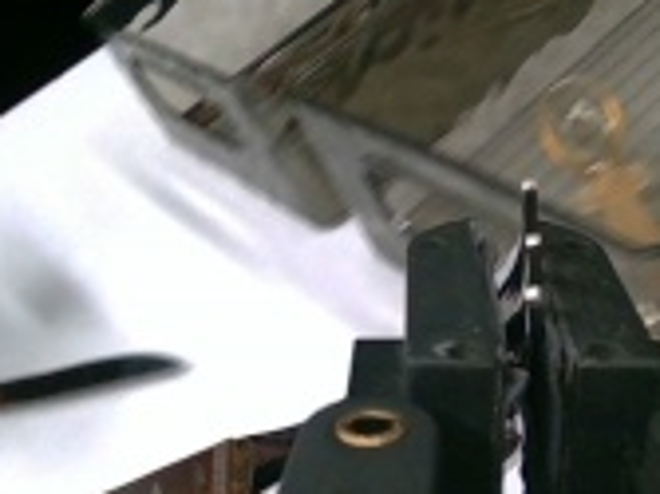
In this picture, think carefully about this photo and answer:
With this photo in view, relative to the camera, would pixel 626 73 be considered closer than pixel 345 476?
No

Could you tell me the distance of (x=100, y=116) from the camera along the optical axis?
1.680 feet

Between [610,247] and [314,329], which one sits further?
[314,329]

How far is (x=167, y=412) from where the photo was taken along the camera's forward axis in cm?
31.3

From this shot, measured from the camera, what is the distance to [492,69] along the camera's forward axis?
13.28 inches

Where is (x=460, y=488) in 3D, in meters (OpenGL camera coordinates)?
(0.012, -0.021, -0.076)

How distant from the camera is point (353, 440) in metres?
0.07

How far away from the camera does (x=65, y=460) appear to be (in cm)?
31.9

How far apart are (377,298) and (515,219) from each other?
10.5cm

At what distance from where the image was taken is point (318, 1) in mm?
477

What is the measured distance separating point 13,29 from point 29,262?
59.9 cm

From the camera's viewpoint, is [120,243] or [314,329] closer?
[314,329]

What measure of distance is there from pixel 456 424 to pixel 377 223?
8.64 inches

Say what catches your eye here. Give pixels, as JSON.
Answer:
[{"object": "fork", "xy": [195, 484]}]

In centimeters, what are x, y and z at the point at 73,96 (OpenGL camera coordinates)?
(-15.7, 9.3, -54.6)

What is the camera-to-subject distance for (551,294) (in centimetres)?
8.7

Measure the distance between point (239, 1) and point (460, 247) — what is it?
0.38 metres

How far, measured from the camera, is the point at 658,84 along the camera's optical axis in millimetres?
325
